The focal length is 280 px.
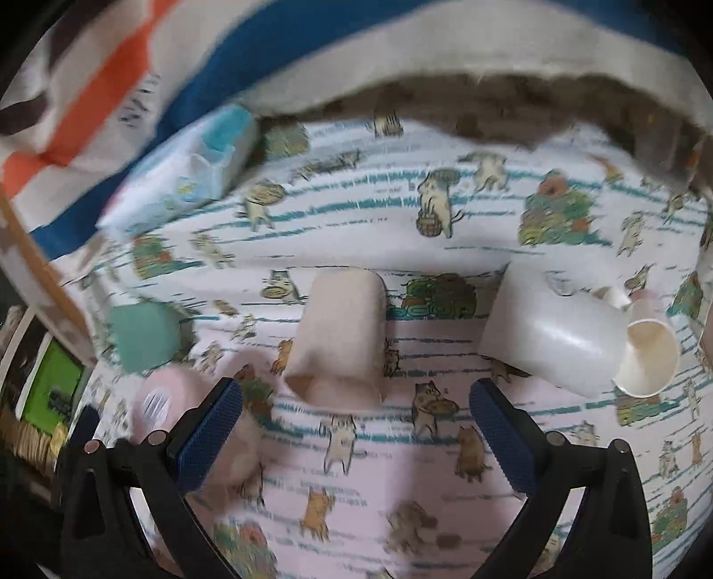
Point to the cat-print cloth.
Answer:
(401, 481)

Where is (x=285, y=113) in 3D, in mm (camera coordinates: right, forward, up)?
(-70, 217, 184)

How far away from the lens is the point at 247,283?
256 mm

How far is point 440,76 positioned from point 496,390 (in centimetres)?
31.0

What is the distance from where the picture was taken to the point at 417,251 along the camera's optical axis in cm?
20.8

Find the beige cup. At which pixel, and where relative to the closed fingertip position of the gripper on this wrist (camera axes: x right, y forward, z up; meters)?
(339, 339), offset (-0.013, 0.059, 0.010)

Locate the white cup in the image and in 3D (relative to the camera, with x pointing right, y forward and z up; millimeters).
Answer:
(556, 332), at (136, 148, -22)

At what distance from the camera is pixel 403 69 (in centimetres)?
13.6

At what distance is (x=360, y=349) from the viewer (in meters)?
0.182

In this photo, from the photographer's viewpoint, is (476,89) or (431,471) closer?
(431,471)

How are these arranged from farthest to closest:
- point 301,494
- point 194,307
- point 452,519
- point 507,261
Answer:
point 194,307
point 507,261
point 301,494
point 452,519

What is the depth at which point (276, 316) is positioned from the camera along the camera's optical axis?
0.297 meters

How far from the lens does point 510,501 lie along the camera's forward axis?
13.3cm

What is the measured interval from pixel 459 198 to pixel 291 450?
23.3 centimetres

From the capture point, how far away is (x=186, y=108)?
7.86 inches

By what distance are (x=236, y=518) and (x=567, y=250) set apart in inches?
14.17

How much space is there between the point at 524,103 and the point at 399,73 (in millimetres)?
169

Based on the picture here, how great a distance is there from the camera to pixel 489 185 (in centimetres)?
15.7

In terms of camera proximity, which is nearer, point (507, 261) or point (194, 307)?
point (507, 261)

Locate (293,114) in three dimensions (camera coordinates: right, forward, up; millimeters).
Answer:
(-72, 256, 213)
